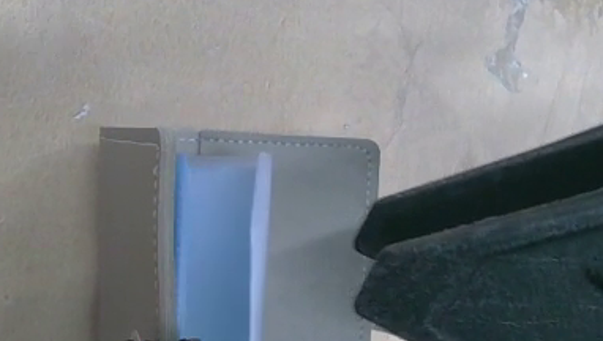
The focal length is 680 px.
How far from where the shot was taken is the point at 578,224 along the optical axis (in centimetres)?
11.0

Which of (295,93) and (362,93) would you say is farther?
(362,93)

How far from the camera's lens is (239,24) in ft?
0.80

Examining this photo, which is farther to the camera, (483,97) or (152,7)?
(483,97)

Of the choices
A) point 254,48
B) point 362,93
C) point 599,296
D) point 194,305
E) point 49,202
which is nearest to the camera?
point 599,296

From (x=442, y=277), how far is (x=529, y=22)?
0.956 ft

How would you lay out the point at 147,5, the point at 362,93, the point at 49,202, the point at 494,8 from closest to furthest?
the point at 49,202
the point at 147,5
the point at 362,93
the point at 494,8

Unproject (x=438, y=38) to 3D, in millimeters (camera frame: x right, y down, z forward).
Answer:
(59, -58, 323)

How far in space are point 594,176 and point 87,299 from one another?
0.473 feet

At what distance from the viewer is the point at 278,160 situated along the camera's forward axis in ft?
0.69

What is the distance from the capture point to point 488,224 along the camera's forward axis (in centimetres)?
11.4

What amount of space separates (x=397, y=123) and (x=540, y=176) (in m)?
0.16

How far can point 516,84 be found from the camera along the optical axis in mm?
370

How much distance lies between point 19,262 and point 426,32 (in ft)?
0.68

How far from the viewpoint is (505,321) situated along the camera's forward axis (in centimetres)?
11.4

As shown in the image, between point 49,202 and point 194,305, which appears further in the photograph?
point 49,202

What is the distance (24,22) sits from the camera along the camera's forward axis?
19.0 centimetres

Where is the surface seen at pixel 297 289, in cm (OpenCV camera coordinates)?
(-0.2, 3.7, 21.1)

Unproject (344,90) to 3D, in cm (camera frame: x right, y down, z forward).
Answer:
(1.6, -3.1, 28.3)

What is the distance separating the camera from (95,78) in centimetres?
20.6

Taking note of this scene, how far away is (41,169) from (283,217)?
0.244ft

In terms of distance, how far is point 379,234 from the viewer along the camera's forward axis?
151 mm

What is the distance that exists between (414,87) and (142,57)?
13.8cm
